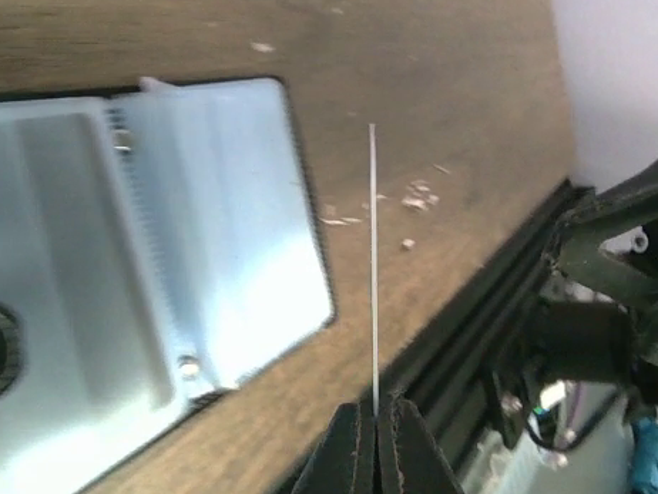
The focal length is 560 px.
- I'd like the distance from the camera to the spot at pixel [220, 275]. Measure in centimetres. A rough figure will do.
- ~18 cm.
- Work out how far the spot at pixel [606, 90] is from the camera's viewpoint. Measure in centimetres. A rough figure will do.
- ~61 cm.
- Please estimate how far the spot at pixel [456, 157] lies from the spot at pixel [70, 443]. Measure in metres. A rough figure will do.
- ~0.28 m.
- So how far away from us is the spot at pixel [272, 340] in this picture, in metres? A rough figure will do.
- ~0.20 m.
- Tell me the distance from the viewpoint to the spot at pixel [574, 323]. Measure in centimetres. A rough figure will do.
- ~40 cm.
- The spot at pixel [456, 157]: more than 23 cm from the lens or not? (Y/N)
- Y.
